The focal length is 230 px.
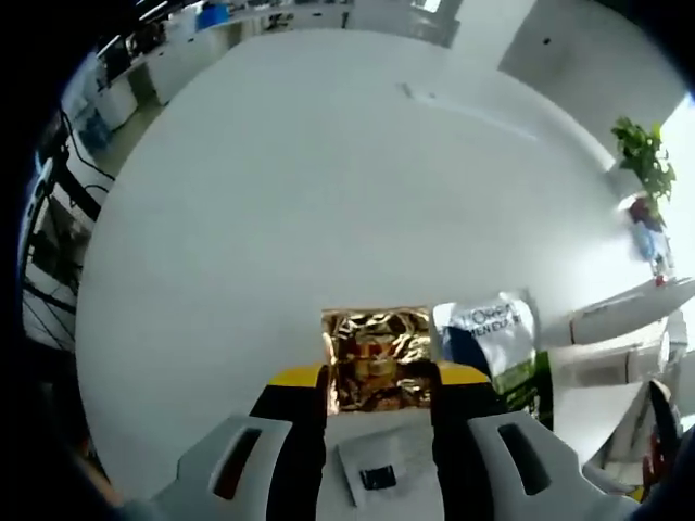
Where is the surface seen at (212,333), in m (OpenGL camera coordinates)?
(-0.108, -0.046, -0.127)

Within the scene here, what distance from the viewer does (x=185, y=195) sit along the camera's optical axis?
0.159 m

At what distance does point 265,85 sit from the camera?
0.242 m

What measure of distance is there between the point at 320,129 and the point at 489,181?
0.641 ft

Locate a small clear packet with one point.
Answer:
(375, 475)

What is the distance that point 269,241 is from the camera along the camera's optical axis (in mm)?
158

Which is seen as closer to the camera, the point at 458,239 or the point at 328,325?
the point at 328,325

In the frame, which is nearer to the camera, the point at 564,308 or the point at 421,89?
the point at 564,308

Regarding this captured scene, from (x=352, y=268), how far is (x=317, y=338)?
5.3cm

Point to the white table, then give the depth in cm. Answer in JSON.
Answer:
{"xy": [272, 185], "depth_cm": 17.6}

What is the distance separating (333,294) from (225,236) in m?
0.098

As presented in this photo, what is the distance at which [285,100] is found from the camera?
22.7 cm

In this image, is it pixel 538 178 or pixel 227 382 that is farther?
pixel 538 178

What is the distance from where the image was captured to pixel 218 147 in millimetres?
185

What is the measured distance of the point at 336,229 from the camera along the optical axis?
17.0 cm

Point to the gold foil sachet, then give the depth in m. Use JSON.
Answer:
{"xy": [378, 358], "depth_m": 0.126}

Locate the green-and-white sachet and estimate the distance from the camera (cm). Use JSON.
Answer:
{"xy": [494, 343], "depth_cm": 15.3}

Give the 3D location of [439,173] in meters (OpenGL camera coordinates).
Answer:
(0.070, 0.095, -0.212)

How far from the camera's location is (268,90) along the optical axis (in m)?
0.236

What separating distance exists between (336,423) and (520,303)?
0.582 feet

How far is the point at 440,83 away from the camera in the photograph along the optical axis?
0.325 meters
